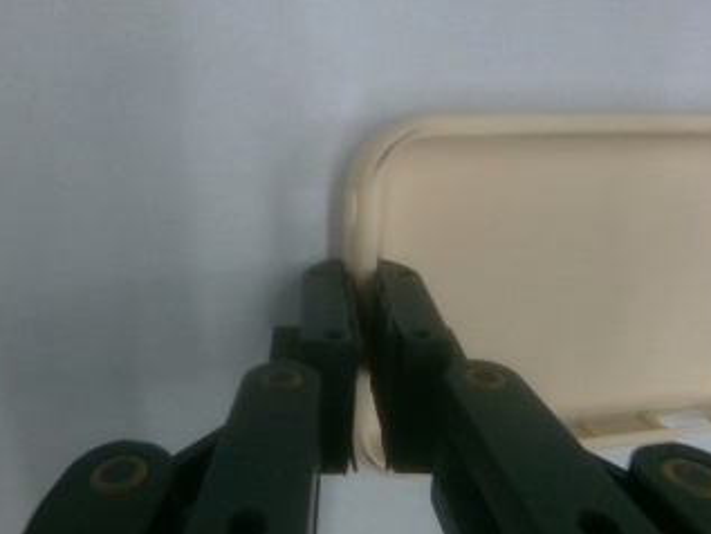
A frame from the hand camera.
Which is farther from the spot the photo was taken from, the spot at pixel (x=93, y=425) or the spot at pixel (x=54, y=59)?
The spot at pixel (x=93, y=425).
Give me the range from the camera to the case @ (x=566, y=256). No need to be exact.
10 cm.
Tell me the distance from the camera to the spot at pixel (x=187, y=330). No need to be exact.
10 cm.
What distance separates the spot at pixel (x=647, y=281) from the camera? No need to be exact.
13 cm.
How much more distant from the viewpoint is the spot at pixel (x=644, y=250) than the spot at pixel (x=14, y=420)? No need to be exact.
3 cm.
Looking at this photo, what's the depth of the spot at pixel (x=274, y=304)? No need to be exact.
11 cm.
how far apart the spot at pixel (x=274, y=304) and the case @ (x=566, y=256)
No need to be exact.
6 cm.
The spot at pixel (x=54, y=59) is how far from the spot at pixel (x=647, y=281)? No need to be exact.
14 cm.
